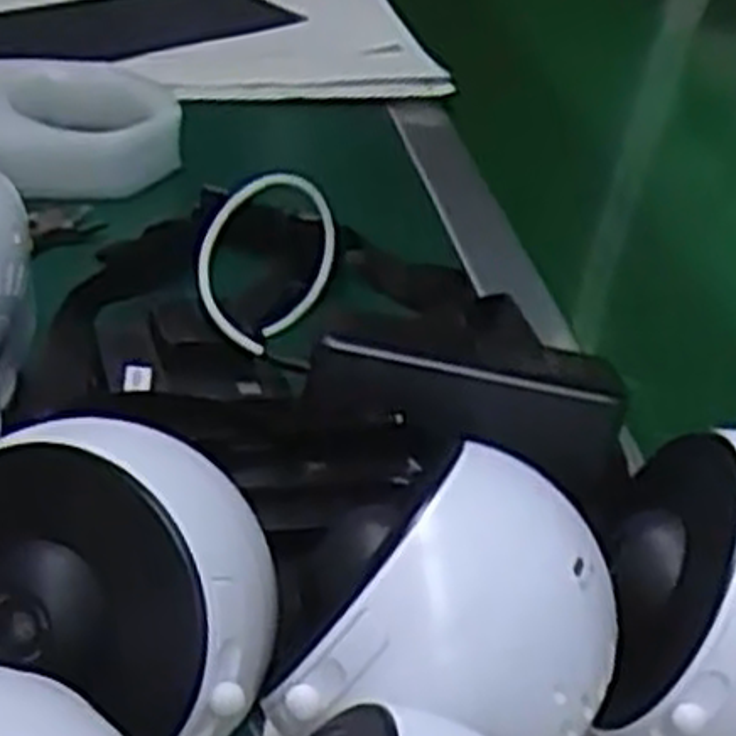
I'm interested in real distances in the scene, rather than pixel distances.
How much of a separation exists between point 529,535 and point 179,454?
10.2 centimetres

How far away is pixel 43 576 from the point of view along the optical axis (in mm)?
325

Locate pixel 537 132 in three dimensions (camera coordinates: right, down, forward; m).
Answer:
(0.197, -0.275, 1.516)

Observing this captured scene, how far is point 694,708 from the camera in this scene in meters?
0.35

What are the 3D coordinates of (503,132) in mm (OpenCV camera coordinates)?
(158, -275, 1513)

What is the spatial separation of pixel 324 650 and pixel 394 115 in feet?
2.02

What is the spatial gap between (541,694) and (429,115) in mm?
635

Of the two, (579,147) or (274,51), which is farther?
(579,147)

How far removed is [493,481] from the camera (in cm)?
36.0

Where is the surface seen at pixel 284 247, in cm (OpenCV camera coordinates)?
(-4.6, -6.5, 67.6)

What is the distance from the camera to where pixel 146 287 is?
23.92 inches

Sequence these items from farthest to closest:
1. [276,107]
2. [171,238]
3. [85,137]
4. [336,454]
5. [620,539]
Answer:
[276,107]
[85,137]
[171,238]
[336,454]
[620,539]

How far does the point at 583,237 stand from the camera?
5.336ft

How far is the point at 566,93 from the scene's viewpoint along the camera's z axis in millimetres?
1497

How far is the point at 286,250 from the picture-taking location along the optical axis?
67.8cm

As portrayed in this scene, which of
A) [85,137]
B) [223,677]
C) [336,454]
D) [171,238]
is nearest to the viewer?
[223,677]

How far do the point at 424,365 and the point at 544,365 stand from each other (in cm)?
4.9

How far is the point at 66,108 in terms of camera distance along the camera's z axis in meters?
0.75

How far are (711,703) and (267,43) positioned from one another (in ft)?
2.40

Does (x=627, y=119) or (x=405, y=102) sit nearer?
(x=405, y=102)

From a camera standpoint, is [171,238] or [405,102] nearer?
[171,238]

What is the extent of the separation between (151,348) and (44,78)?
13.09 inches

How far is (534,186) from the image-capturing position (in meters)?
1.56
